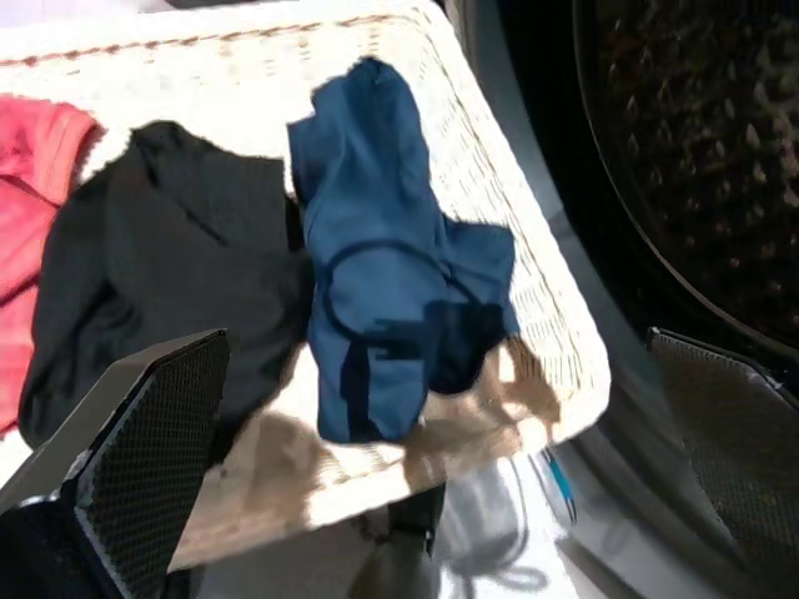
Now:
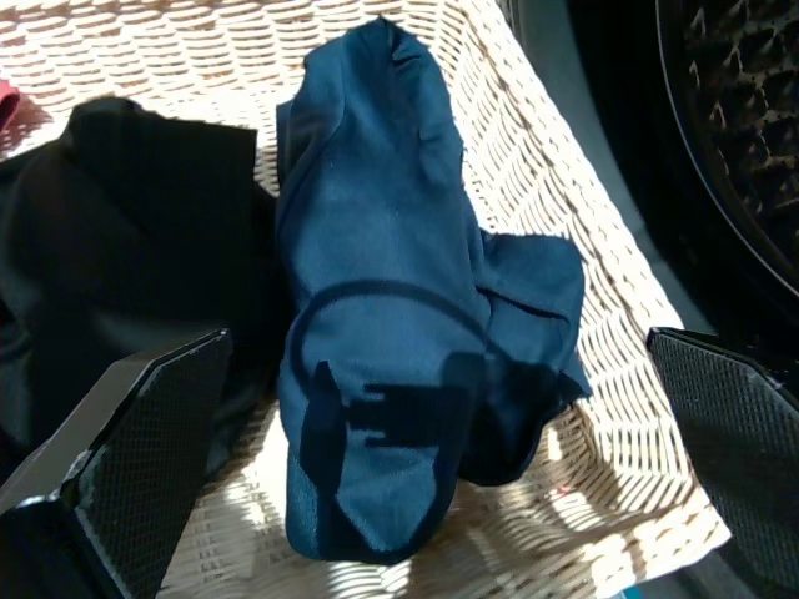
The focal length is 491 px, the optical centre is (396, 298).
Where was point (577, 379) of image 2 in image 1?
[510, 323]
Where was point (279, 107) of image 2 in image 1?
[289, 126]
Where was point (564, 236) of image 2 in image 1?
[503, 222]
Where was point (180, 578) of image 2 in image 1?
[247, 463]
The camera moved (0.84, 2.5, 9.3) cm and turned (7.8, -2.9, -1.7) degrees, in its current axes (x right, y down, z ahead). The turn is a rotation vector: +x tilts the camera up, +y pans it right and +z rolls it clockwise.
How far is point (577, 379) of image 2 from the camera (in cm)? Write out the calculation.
In image 1: (510, 323)
Lens distortion: small
With the camera's turn undone = (510, 323) rotated by (-7.8, 2.9, 1.7) degrees = (537, 396)
Disparity in x = 537 − 577 = -40 px
Pixels from centre = 537 − 396 = 141 px
Depth = (focal length × move right − pixels from centre × move ahead) ÷ disparity = (491 × 0.84 − 141 × 9.3) ÷ (-40) = (412.44 − 1311.3) ÷ (-40) = -898.86 ÷ (-40) = 22.5 cm
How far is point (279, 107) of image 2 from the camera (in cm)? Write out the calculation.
In image 1: (289, 126)
Lens distortion: small
With the camera's turn undone = (289, 126) rotated by (-7.8, 2.9, 1.7) degrees = (322, 197)
Disparity in y = 197 − 107 = 90 px
Pixels from centre = 197 − 298 = -101 px
Depth = (focal length × move down − pixels from centre × move ahead) ÷ disparity = (491 × 2.5 − (-101) × 9.3) ÷ 90 = (1227.5 − (-939.3)) ÷ 90 = 2166.8 ÷ 90 = 24.1 cm
